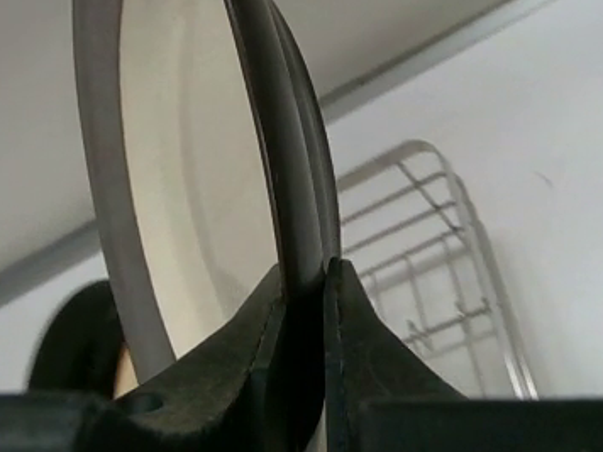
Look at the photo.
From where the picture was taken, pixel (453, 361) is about 45 centimetres away.
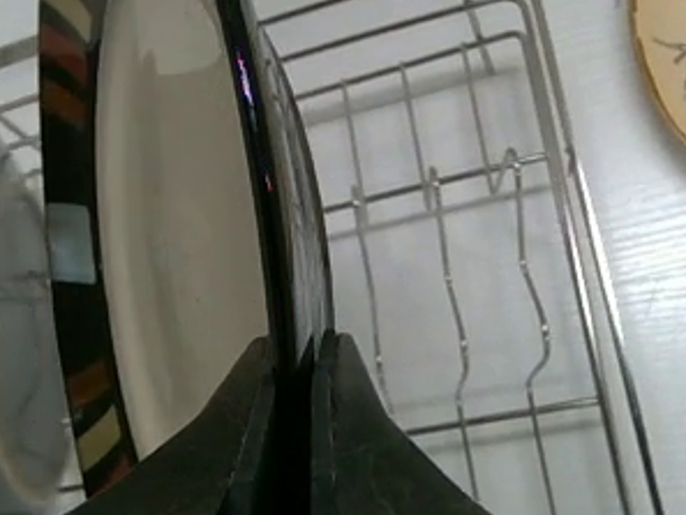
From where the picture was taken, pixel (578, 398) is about 39 centimetres away.
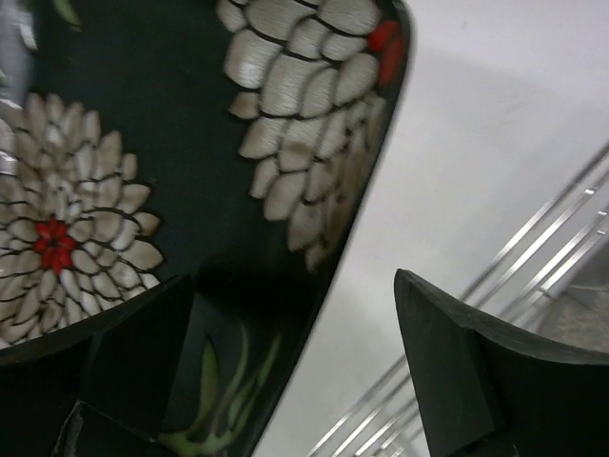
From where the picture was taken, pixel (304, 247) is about 13 centimetres away.
